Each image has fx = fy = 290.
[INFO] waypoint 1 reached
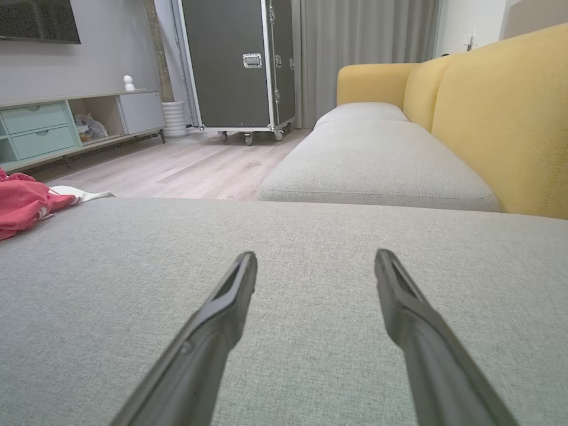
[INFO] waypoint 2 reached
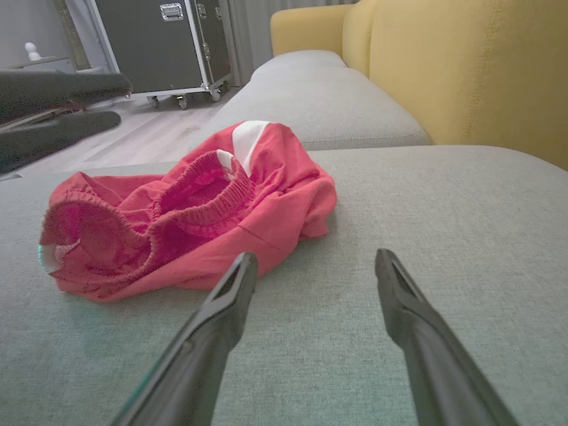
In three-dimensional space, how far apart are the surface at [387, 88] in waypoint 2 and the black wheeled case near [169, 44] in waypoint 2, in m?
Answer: 2.0
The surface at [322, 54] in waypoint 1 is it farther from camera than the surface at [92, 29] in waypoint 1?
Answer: yes
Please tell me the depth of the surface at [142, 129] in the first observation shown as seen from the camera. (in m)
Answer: 2.8
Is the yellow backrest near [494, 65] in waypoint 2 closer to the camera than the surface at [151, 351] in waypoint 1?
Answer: no
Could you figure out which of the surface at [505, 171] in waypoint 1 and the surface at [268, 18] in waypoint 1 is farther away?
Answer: surface at [268, 18] in waypoint 1
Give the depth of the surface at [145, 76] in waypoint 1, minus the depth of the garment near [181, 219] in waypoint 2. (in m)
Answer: 3.1
